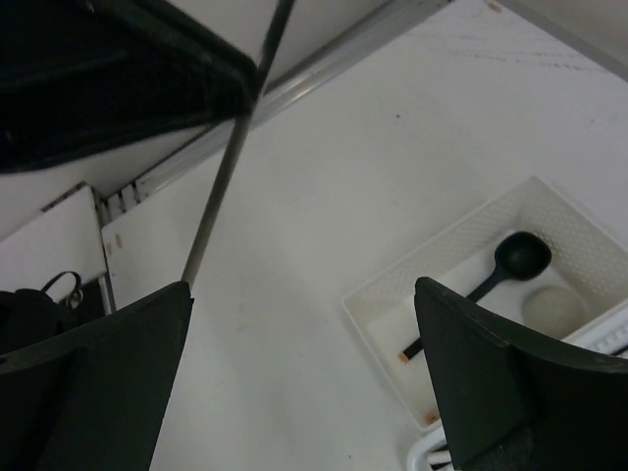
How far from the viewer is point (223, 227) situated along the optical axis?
54.0cm

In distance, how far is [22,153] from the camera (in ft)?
0.38

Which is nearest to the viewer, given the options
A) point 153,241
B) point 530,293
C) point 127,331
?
point 127,331

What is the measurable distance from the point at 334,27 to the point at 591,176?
0.49 meters

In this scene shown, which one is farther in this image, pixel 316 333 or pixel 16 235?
pixel 16 235

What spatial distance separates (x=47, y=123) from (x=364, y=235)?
1.233ft

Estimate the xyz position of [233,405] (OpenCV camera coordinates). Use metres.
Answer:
(-0.092, 0.186, 0.427)

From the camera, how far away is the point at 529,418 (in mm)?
70

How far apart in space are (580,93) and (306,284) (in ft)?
1.30

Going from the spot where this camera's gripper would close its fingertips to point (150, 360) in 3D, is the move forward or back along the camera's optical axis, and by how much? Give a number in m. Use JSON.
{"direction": "back", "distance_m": 0.036}

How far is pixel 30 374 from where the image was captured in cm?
6.7

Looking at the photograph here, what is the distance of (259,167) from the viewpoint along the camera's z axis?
567mm

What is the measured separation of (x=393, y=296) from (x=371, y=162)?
197 mm

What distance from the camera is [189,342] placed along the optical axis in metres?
0.48

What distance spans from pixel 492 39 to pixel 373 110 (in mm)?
189

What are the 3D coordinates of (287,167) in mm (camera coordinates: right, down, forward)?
(-39, -100, 549)

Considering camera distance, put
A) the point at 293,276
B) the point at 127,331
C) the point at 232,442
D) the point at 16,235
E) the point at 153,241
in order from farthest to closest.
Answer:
the point at 16,235 → the point at 153,241 → the point at 293,276 → the point at 232,442 → the point at 127,331

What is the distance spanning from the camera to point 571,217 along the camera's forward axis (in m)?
0.31

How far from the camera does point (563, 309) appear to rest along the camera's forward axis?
0.34m

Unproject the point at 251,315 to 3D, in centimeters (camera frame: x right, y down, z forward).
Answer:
(-7.7, 9.3, 46.7)

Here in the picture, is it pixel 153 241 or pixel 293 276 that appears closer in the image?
pixel 293 276

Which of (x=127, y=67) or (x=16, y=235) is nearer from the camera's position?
(x=127, y=67)

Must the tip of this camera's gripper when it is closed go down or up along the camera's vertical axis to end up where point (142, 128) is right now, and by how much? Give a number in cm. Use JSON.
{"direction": "up", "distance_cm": 5.3}

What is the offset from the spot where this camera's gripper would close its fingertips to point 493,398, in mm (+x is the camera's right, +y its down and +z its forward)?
(44, 16, -65)

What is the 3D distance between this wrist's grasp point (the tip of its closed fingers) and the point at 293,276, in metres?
0.32

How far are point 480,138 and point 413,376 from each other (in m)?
0.29

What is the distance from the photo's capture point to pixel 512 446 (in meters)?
0.08
